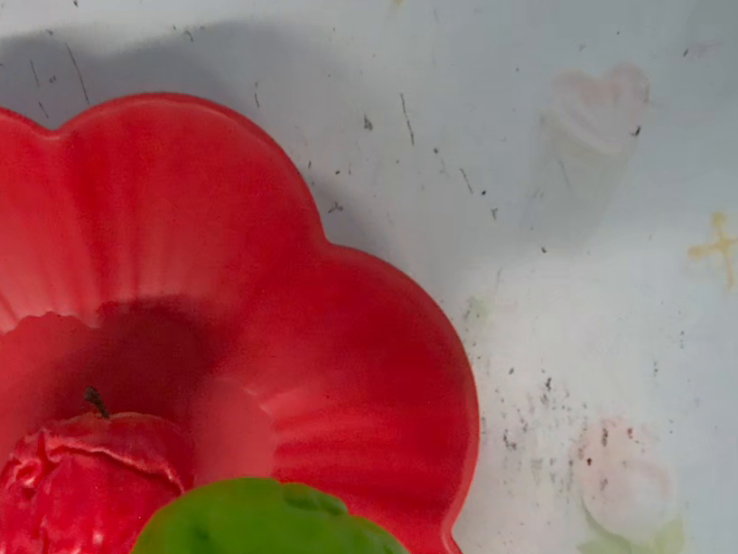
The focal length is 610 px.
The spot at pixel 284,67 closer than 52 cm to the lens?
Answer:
yes
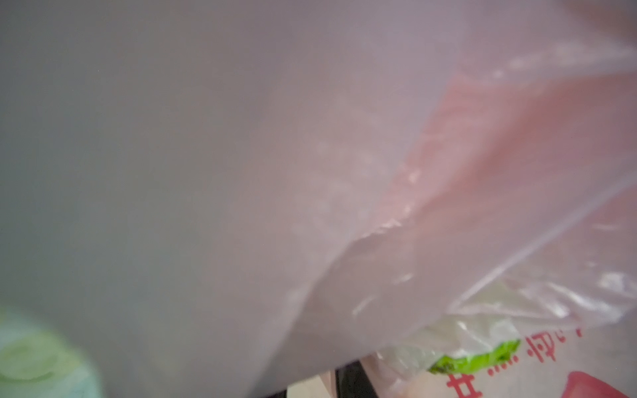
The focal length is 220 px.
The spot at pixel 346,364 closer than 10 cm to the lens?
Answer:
yes
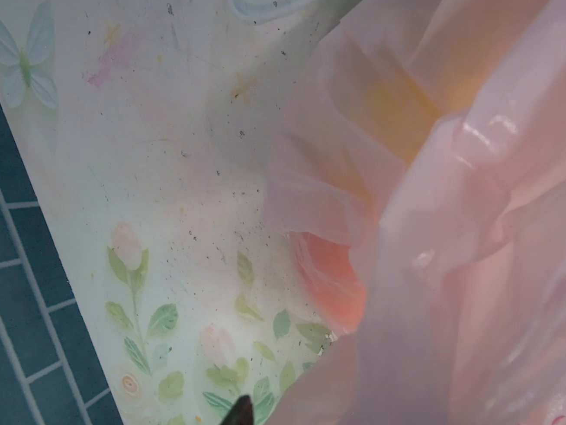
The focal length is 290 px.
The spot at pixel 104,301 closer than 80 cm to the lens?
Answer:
yes
